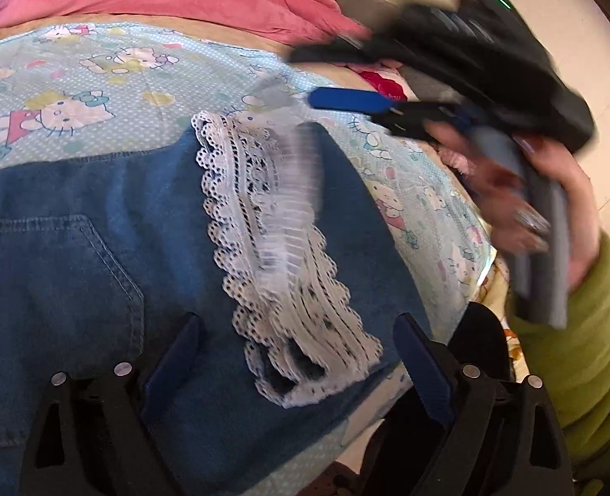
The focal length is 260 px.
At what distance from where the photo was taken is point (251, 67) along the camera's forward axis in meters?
0.348

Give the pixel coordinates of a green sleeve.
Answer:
(581,359)

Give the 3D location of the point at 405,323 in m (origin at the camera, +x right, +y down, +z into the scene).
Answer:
(0.043, 0.032, 0.100)

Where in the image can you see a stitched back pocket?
(58,284)

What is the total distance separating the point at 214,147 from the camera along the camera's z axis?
5.93 inches

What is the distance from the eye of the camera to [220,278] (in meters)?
0.121

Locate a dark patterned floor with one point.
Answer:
[330, 493]

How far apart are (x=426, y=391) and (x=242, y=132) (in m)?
0.195

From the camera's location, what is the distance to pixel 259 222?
0.488ft

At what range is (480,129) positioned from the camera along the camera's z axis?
117 millimetres

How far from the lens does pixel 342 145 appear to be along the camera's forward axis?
1.105ft

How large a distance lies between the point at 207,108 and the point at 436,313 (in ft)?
1.062

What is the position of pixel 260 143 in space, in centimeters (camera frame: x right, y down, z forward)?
(-3.3, -8.0, 18.4)

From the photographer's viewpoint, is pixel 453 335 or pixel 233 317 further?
pixel 453 335

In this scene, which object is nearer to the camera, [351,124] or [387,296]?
[387,296]

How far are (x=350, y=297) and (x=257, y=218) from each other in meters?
0.076

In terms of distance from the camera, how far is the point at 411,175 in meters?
0.438

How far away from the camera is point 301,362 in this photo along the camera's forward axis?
0.385 ft

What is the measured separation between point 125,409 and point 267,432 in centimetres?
7.4

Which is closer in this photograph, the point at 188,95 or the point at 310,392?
the point at 310,392
